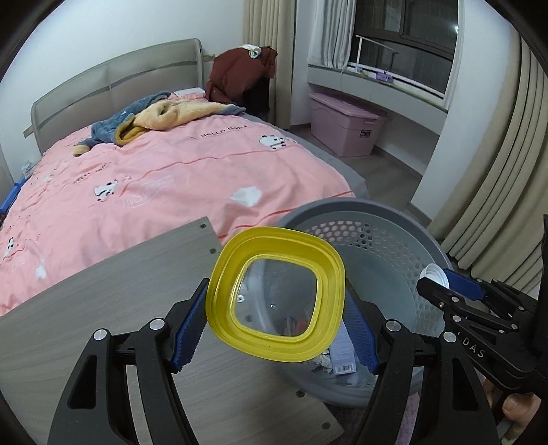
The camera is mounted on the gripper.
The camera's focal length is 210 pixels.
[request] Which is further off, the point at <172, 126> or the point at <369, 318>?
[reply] I'd go with the point at <172, 126>.
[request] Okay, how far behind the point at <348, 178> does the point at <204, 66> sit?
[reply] That's about 89.1 cm.
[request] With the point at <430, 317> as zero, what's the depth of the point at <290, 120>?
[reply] The point at <290, 120> is farther by 174.9 cm.
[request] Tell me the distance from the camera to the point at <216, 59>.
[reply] Its depth is about 104.0 cm.
